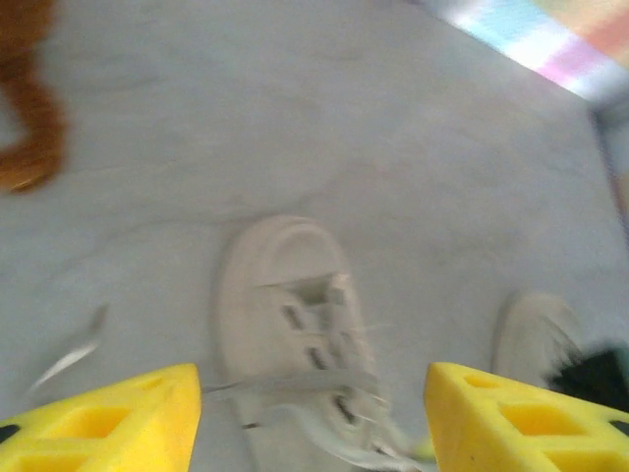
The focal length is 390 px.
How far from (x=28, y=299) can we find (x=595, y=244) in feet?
2.37

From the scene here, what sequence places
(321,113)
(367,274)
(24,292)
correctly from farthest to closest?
(321,113), (367,274), (24,292)

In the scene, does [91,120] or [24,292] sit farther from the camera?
[91,120]

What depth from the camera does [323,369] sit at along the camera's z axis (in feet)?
0.75

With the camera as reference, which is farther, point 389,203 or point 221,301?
point 389,203

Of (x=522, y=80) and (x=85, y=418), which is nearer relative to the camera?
(x=85, y=418)

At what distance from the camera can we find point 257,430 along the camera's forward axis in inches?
10.46

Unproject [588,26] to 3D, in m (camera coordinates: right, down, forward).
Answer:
(0.420, -0.318, 0.575)

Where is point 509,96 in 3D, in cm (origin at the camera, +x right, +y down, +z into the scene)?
(30.6, -21.4, 58.4)

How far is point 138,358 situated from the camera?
24.1cm

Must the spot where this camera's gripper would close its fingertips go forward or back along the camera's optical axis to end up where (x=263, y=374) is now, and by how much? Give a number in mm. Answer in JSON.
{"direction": "forward", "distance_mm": 144}

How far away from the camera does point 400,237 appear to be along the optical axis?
0.39 m

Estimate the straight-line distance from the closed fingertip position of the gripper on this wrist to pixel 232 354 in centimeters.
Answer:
16.9

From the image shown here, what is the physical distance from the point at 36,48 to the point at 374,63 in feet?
1.06

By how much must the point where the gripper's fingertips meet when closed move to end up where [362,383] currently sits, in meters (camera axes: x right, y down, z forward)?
(0.029, 0.047, 0.125)

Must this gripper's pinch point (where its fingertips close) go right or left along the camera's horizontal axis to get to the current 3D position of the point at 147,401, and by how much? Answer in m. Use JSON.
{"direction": "left", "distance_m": 0.031}

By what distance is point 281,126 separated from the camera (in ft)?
1.14

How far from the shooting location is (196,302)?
0.27 meters

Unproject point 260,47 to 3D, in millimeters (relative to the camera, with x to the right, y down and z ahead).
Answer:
(-45, -177, 359)

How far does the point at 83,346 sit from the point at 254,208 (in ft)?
0.49

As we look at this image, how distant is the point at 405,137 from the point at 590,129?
515mm

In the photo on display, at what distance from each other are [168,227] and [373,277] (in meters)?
0.18

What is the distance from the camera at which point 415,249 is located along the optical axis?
1.289 ft

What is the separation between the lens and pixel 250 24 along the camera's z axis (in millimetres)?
359

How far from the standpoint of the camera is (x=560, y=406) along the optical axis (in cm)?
6.8

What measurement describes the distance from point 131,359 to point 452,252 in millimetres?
329

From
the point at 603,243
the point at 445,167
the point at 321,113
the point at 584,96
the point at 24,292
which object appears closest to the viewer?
the point at 24,292
